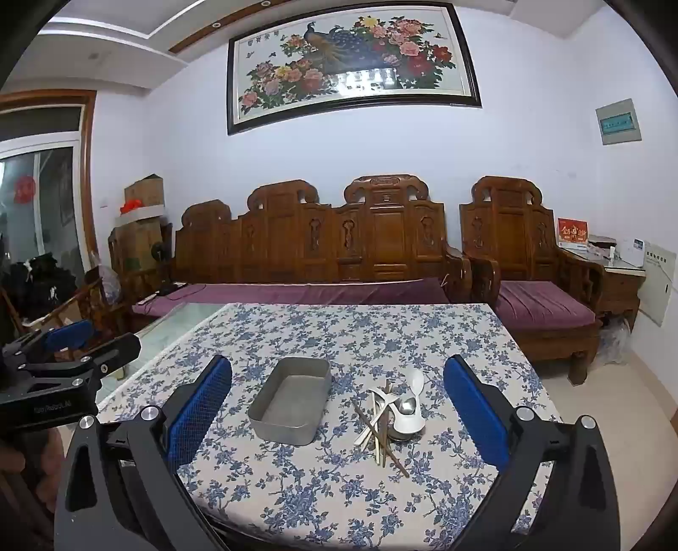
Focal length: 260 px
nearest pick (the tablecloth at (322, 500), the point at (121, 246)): the tablecloth at (322, 500)
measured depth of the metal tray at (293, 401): 0.51 m
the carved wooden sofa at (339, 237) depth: 1.62 m
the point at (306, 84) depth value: 1.41 m
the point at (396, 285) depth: 1.45 m
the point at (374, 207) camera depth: 1.56 m
